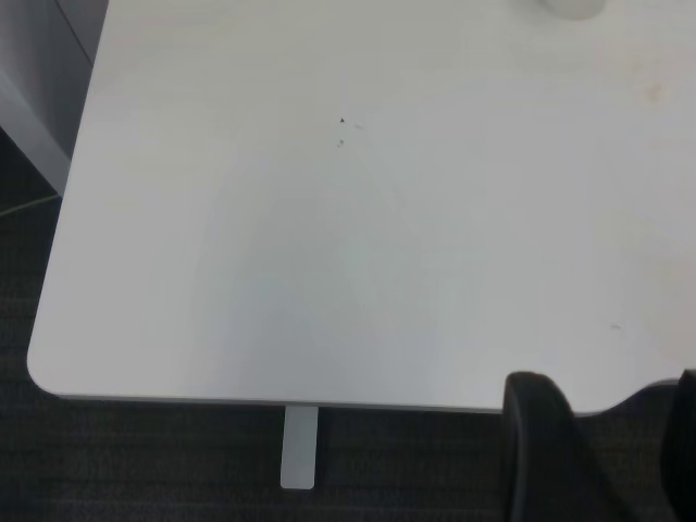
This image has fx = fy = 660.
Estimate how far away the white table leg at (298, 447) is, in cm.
126.0
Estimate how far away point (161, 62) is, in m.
0.590
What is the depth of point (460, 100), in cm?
56.7
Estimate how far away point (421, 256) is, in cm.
51.2
